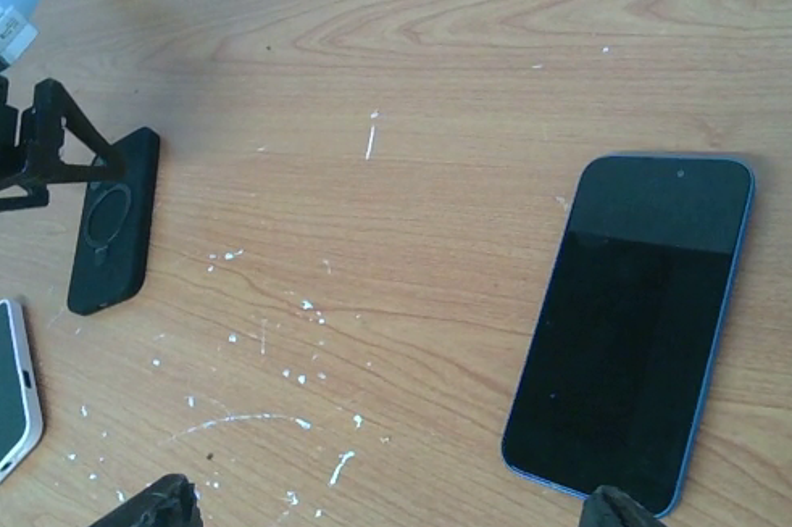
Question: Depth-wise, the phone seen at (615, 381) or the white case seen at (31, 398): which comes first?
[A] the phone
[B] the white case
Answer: A

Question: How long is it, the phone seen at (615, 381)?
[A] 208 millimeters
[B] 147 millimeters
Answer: B

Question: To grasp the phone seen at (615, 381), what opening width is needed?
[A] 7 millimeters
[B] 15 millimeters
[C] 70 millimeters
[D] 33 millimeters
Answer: C

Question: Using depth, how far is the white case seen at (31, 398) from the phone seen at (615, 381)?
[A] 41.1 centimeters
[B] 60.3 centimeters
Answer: A

